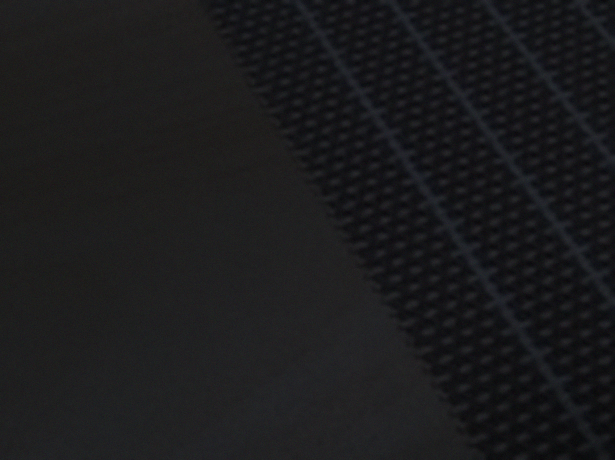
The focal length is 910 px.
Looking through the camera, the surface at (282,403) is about 10 centimeters away.
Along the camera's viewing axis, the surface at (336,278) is 11 centimeters out.
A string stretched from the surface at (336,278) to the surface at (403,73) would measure 4 centimeters.
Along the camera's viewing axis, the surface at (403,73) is 13 centimeters out.
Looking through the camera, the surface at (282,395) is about 11 centimeters away.
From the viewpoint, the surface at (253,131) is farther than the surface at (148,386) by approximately 2 centimeters.
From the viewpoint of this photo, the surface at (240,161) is 12 centimeters away.
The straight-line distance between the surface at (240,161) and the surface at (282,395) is 3 centimeters.
